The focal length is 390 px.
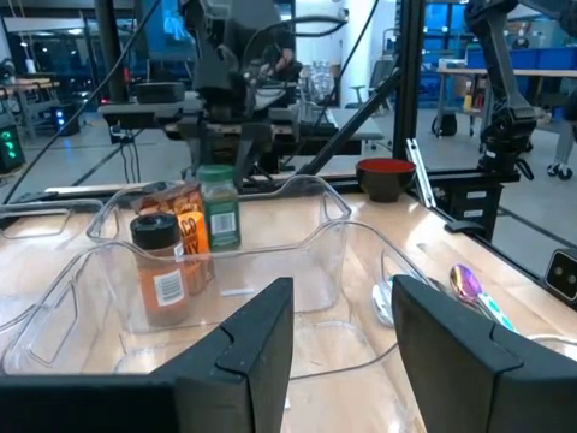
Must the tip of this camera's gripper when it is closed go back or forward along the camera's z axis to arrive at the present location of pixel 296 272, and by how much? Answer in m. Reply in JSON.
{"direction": "forward", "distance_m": 0.286}

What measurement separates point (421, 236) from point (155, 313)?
39.5 centimetres

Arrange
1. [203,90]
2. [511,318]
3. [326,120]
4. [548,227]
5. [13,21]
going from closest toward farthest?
1. [511,318]
2. [203,90]
3. [326,120]
4. [548,227]
5. [13,21]

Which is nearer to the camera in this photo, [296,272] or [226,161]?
[296,272]

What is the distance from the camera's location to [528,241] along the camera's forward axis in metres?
2.246

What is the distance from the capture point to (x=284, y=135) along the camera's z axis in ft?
1.661

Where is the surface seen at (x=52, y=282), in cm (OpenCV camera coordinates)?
(-30.0, 8.3, 50.2)

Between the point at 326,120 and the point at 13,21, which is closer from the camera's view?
the point at 326,120

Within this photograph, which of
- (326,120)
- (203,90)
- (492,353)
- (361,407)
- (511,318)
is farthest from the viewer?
(326,120)

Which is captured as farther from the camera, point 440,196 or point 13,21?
point 13,21

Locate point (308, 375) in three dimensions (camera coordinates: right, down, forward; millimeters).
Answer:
(17, 137, 333)

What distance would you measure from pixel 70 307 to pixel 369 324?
334 mm

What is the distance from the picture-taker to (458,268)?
0.447 meters

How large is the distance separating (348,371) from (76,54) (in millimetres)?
5106

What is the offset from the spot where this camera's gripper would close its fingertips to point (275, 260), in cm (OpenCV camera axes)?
(-2.6, 2.3, 27.4)

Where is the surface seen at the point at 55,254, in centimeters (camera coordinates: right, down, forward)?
(-33.7, 5.5, 57.5)

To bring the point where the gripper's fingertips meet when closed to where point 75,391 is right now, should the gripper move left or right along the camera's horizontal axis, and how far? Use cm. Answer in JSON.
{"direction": "left", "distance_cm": 3.4}

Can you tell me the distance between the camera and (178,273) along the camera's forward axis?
0.372 m

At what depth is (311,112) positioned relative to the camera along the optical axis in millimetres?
1160

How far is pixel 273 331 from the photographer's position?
0.074 metres

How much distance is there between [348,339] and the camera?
37.5 centimetres

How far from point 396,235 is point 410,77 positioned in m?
0.327

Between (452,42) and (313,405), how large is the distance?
17.042 feet

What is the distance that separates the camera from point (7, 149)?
3837mm

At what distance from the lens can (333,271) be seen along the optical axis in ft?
1.352

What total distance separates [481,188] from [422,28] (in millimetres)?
354

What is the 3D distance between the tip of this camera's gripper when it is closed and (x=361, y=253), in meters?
0.445
